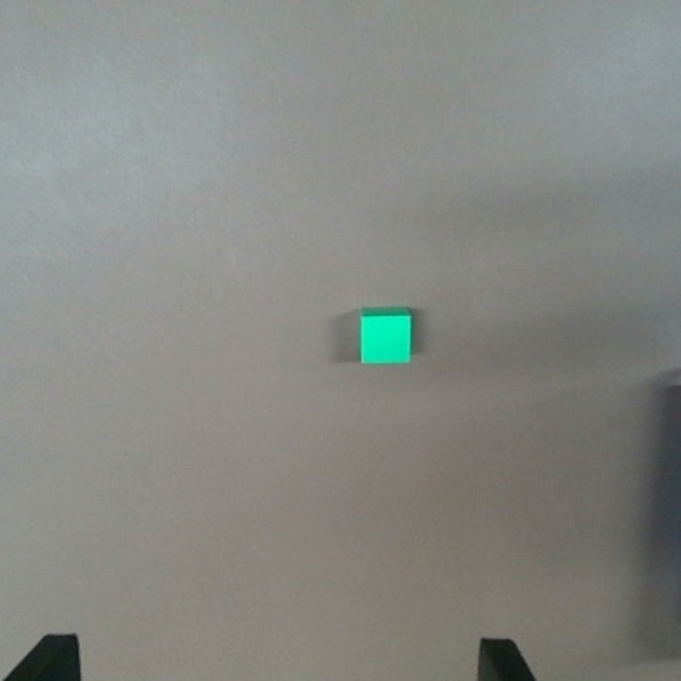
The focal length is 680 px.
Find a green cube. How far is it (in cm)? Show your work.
Pixel: (385, 327)
Edges: (385, 308), (385, 362)
Size in pixels = 362 - 308 = 54 px
Actual size ≈ 4.0 cm
Depth = focal length · actual size / size in pixels = 680 · 4.0 / 54 = 50.4 cm
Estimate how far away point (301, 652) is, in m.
0.620
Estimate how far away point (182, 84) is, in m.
0.468
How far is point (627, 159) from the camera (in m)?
0.483
